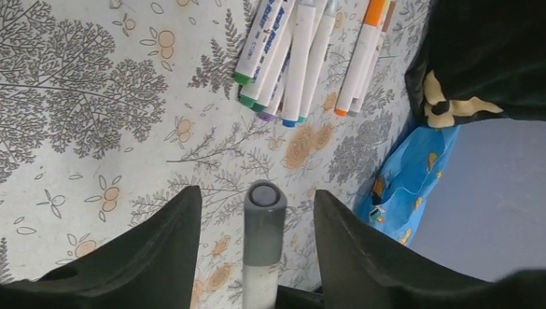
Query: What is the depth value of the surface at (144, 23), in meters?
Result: 0.208 m
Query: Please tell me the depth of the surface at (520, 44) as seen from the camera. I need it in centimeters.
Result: 44.9 cm
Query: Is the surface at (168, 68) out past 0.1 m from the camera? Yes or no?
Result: yes
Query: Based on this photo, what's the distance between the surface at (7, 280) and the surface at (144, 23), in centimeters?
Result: 15.2 cm
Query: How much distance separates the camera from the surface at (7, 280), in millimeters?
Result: 206 mm
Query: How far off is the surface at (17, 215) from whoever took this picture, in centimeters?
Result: 19.6 cm
